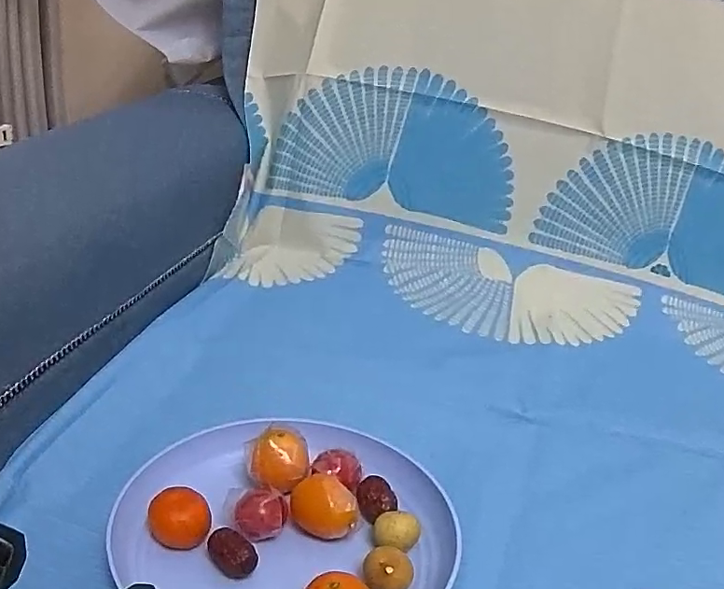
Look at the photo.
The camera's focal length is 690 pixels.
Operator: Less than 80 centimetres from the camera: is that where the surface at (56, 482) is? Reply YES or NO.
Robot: YES
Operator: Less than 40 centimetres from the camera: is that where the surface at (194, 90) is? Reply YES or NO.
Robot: NO
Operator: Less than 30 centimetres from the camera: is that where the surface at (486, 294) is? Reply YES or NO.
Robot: NO
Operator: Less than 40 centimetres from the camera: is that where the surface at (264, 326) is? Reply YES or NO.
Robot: NO
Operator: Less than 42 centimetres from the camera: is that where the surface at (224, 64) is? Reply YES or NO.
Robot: NO
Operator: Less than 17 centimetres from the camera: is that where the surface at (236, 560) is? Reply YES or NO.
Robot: NO
